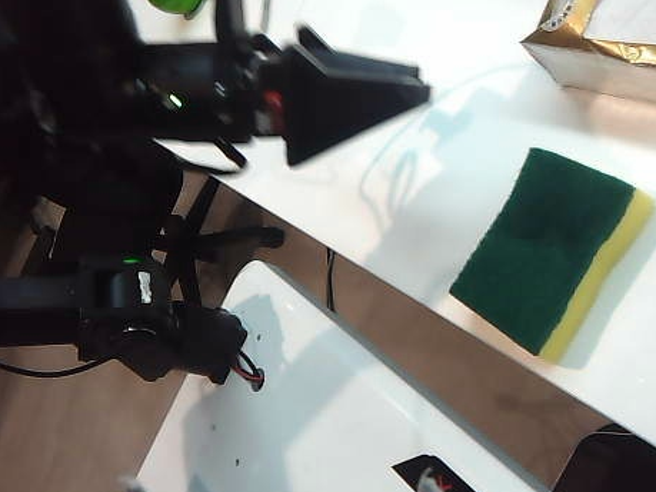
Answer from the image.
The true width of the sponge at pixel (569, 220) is 68 mm.
